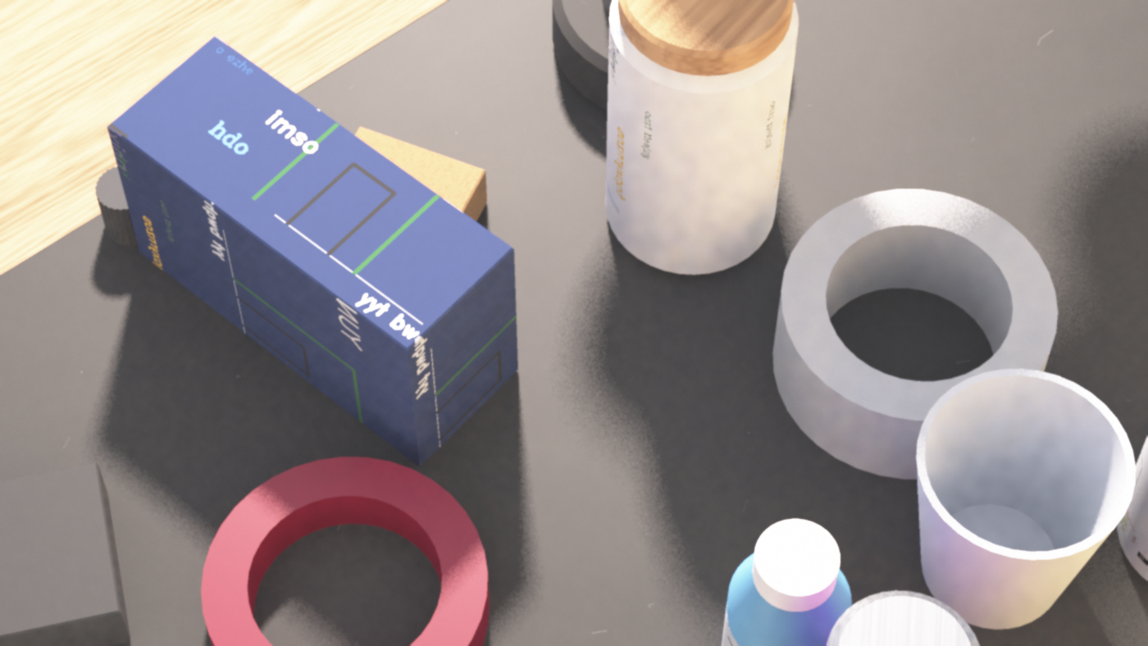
the bottle near <787, 589> camera distance (centimeters): 85.8
line length the cup near <1016, 492> to the bottle near <787, 589> (centimeters): 16.9
the cup near <1016, 492> distance from lens (centimeters): 98.9
